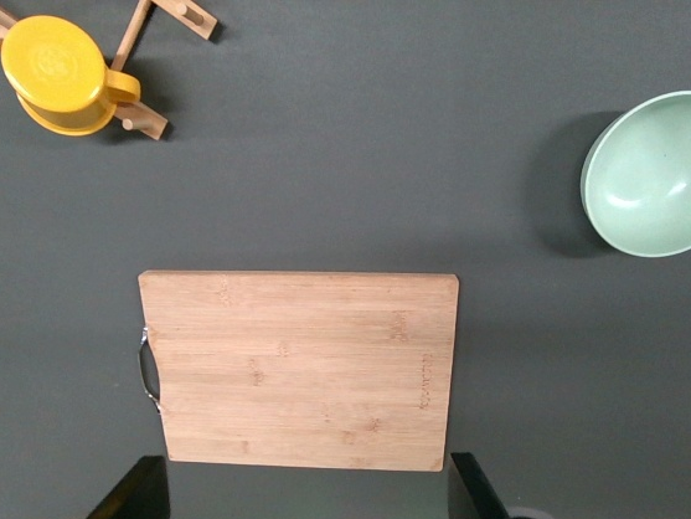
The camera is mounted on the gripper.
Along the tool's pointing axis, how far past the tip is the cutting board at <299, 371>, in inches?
14.1 inches or so.
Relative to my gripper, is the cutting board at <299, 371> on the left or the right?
Confirmed: left.
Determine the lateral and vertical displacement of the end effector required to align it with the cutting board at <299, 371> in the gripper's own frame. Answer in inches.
It's 1.4 inches to the left and 1.7 inches down.
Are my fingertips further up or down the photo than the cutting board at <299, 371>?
The fingertips are further down in the photo.
